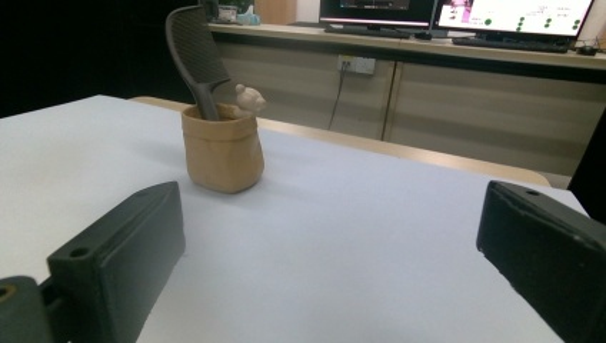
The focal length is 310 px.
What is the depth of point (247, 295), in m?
0.215
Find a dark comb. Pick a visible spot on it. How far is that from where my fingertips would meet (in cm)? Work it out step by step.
Where the fingertips would meet: at (327, 189), depth ≈ 11.2 cm
Dark comb: at (195, 55), depth ≈ 35.1 cm
Forward = object depth - fingertip depth = 35.1 - 11.2 = 23.9 cm
Right of the fingertips ≈ -13.1 cm
Down from the fingertips ≈ -13.8 cm
Straight-line distance = sqrt(forward^2 + right^2 + down^2) = sqrt(23.9^2 + (-13.1)^2 + (-13.8)^2) = 30.5 cm
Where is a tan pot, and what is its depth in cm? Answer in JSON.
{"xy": [222, 149], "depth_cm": 30.4}
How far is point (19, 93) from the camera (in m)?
0.915
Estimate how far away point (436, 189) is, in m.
0.354
